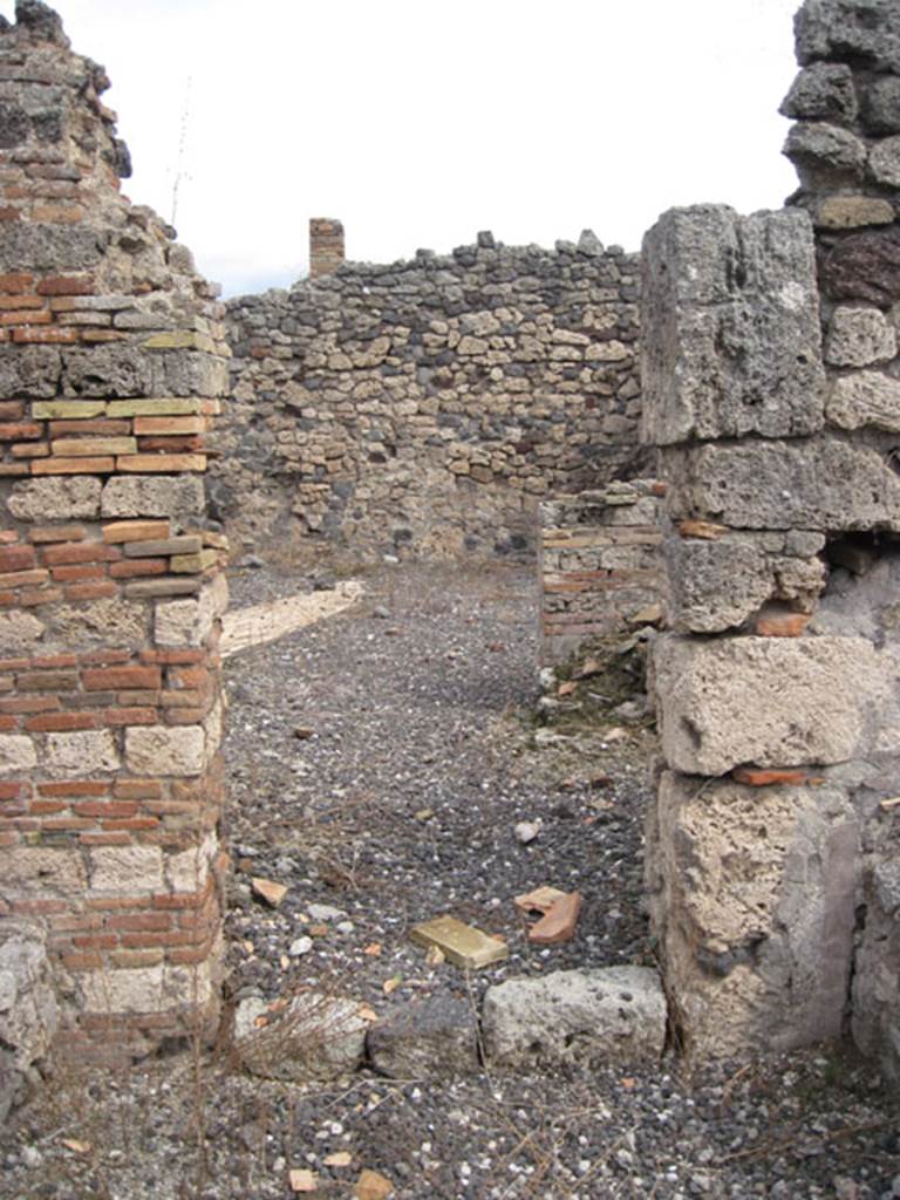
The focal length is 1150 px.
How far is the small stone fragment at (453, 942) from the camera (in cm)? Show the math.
Endpoints: (417, 924), (500, 961)
True size ≈ 32.9 cm
Size in the image = √((500 - 417)² + (961 - 924)²) = 91 px
Distance = focal length · true size / size in the image = 1150 · 32.9 / 91 = 415.8 cm
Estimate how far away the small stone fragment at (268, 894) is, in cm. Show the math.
Endpoints: (249, 883), (286, 895)
True size ≈ 15.5 cm
Size in the image = √((286 - 249)² + (895 - 883)²) = 39 px
Distance = focal length · true size / size in the image = 1150 · 15.5 / 39 = 457.1 cm
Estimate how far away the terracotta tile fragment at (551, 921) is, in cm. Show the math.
Endpoints: (572, 892), (543, 944)
True size ≈ 22.2 cm
Size in the image = √((572 - 543)² + (944 - 892)²) = 60 px
Distance = focal length · true size / size in the image = 1150 · 22.2 / 60 = 425.5 cm
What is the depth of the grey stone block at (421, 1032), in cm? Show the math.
Endpoints: (365, 1037), (479, 1037)
True size ≈ 35.7 cm
Size in the image = 479 - 365 = 114 px
Distance = focal length · true size / size in the image = 1150 · 35.7 / 114 = 360.1 cm
